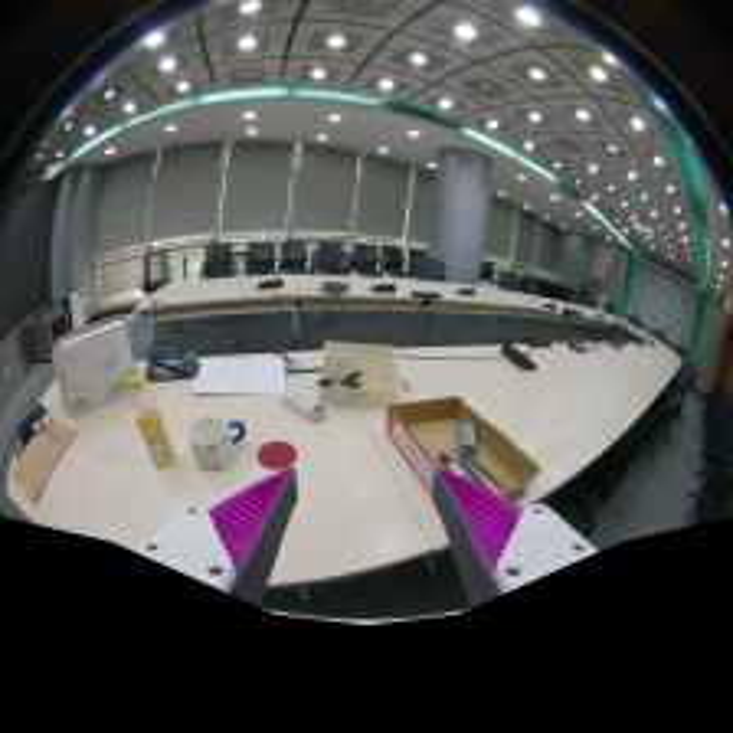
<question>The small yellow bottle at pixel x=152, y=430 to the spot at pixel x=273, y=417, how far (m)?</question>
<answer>0.33</answer>
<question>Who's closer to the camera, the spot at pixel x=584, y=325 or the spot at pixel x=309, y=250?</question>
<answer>spot at pixel x=584, y=325</answer>
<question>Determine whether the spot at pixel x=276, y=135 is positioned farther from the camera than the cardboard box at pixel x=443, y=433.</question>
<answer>Yep.</answer>
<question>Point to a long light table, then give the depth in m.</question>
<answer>x=361, y=492, 0.53 meters</answer>
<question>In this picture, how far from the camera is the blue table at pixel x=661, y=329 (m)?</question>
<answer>Not in the image.</answer>
